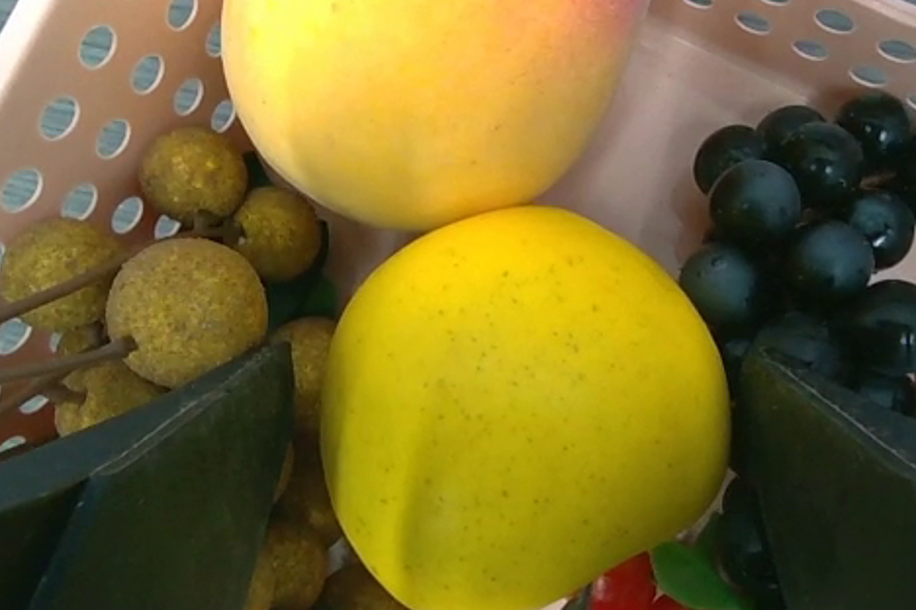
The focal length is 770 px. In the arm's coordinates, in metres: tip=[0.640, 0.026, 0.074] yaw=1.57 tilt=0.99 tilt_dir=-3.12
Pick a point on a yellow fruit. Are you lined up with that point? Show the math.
Yellow fruit: at (527, 407)
Going straight down, the gripper lands at: (512, 360)
Error right in the image ≈ 0.004 m
Error up in the image ≈ -0.007 m
Image right, in the arm's axes = (cos(yaw), sin(yaw)) = (cos(1.57), sin(1.57)) = (0.001, 1.000)
Image up, in the arm's axes = (-sin(yaw), cos(yaw)) = (-1.000, 0.001)
Move = error right * image right + error up * image up = 0.004 * (0.001, 1.000) + (-0.007) * (-1.000, 0.001) = (0.007, 0.004) m
Goal = tip + move = (0.640, 0.026) + (0.007, 0.004) = (0.647, 0.030) m
Length of the move = sqrt(0.007^2 + 0.004^2) = 0.008 m
Lined up (within 0.02 m)? 0.008 < 0.02, so yes
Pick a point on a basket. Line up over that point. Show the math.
Basket: at (106, 55)
Going straight down, the gripper lands at: (512, 360)
Error right in the image ≈ -0.075 m
Error up in the image ≈ 0.057 m
Image right, in the arm's axes = (cos(yaw), sin(yaw)) = (cos(1.57), sin(1.57)) = (0.001, 1.000)
Image up, in the arm's axes = (-sin(yaw), cos(yaw)) = (-1.000, 0.001)
Move = error right * image right + error up * image up = -0.075 * (0.001, 1.000) + 0.057 * (-1.000, 0.001) = (-0.057, -0.075) m
Goal = tip + move = (0.640, 0.026) + (-0.057, -0.075) = (0.583, -0.049) m
Length of the move = sqrt((-0.057)^2 + (-0.075)^2) = 0.094 m
Lined up already (within 0.02 m)? 0.094 >= 0.02, so no
